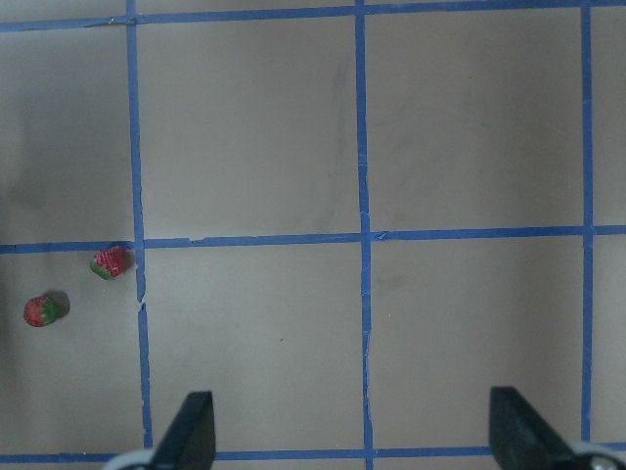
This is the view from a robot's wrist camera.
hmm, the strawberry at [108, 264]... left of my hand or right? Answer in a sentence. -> Relative to the gripper, the strawberry at [108, 264] is on the left.
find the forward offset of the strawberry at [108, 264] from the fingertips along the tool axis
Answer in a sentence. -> Ignoring sideways offset, the strawberry at [108, 264] is ahead of the fingertips along the gripper's pointing direction by 30.0 cm.
